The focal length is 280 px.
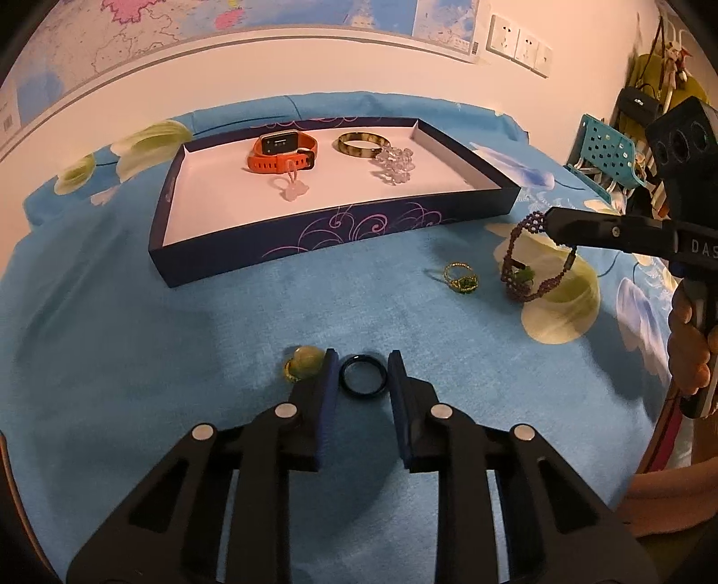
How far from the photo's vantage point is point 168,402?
0.101 m

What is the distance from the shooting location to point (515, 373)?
13.3 centimetres

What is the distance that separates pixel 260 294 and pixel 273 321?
0.020 metres

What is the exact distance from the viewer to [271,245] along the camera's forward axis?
0.157 m

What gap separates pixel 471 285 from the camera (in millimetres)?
168

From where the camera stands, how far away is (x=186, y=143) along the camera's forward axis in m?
0.222

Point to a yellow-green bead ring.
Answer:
(303,363)

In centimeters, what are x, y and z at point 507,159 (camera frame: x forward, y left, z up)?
(35.3, -22.8, 20.4)

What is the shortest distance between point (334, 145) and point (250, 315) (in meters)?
0.231

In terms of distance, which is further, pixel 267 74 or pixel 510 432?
pixel 267 74

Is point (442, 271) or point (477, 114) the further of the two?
point (477, 114)

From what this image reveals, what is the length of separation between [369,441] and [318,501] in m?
0.035

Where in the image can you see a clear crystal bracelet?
(395, 164)

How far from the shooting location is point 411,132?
328mm

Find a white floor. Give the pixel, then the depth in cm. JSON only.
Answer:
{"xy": [336, 183], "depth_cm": 23.0}

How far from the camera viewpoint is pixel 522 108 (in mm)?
484

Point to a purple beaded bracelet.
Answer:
(529,260)

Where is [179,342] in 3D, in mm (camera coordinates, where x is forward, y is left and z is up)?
(122, 97, -28)

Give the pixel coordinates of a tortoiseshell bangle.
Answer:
(357,144)

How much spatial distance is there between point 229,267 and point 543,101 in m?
0.813

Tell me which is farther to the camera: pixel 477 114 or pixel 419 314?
pixel 477 114

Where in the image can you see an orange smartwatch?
(282, 152)

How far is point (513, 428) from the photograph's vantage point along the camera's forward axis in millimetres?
67
